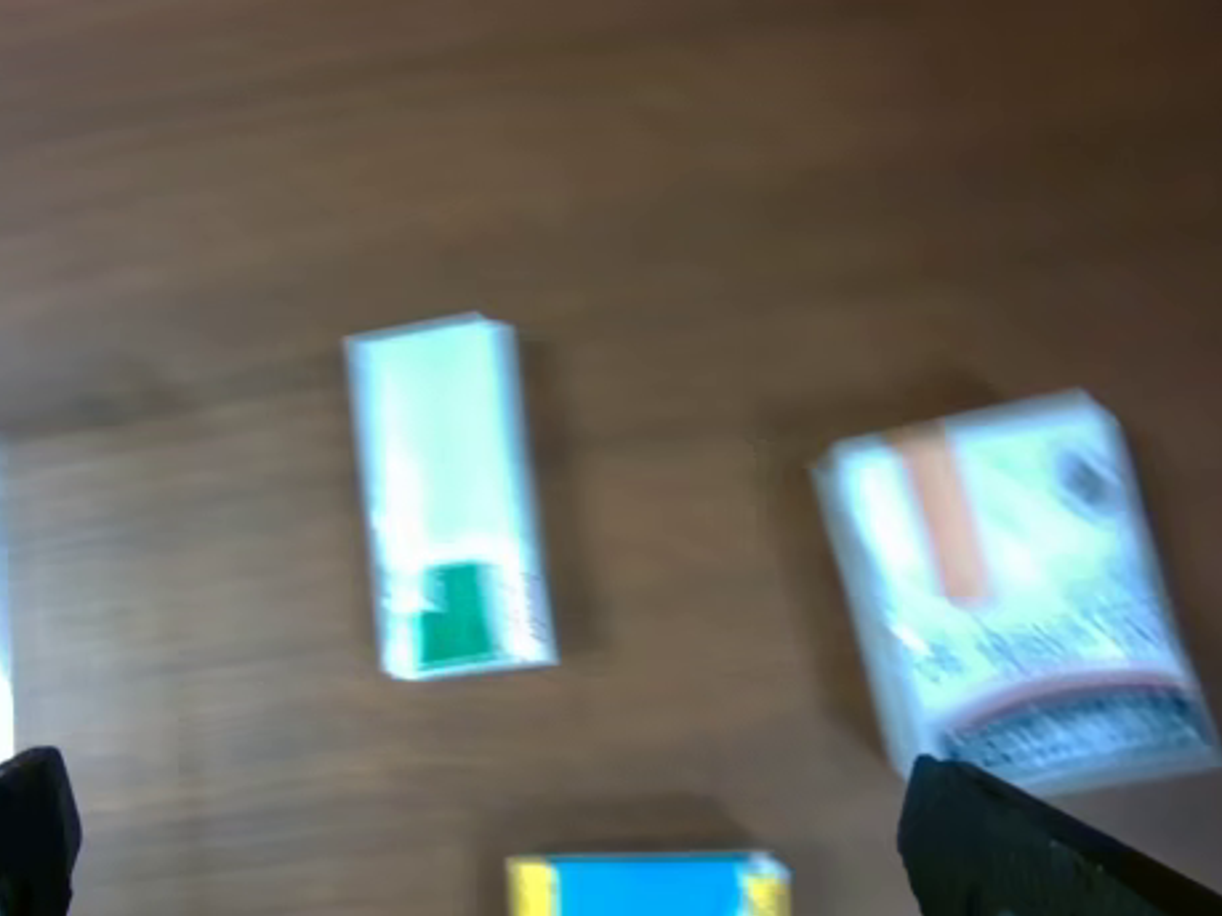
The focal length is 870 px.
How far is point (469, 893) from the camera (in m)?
0.296
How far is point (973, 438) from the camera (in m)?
0.268
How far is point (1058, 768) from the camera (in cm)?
25.8
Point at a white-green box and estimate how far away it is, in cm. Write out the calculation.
Pixel: (432, 371)
Edges: (426, 322), (470, 671)
Span in pixels = sqrt((470 - 426)**2 + (671 - 322)**2) = 352 px
Real span ~ 12.3 cm
Distance = focal length * real span / span in pixels = 870 * 12.3 / 352 = 30.4 cm
